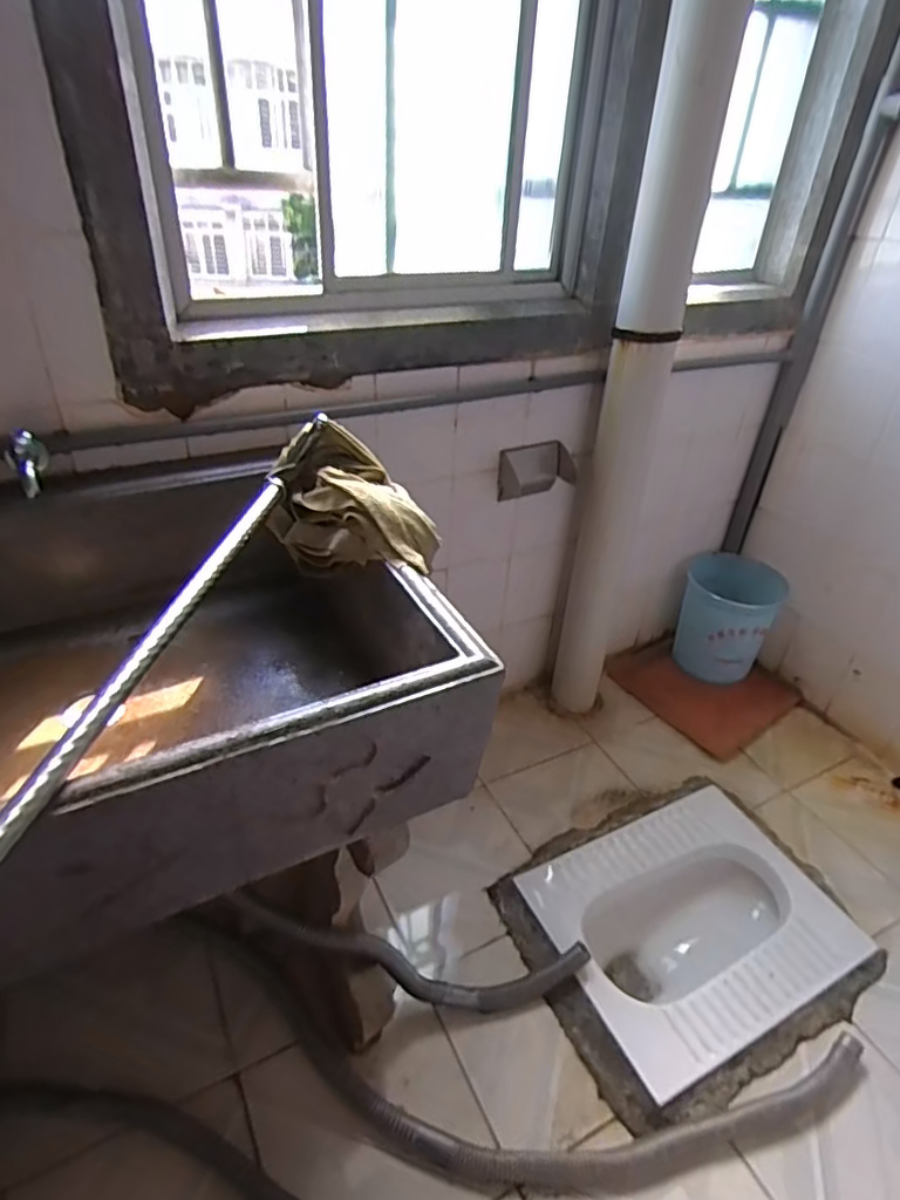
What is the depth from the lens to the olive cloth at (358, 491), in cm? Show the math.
Edge pixels: (268, 526), (435, 526)
Physical span across the line of sight ≈ 21.2 cm
Apparent span = 435 - 268 = 167 px
Focal length ≈ 670 px
Distance = focal length · physical span / apparent span = 670 · 21.2 / 167 = 85.1 cm
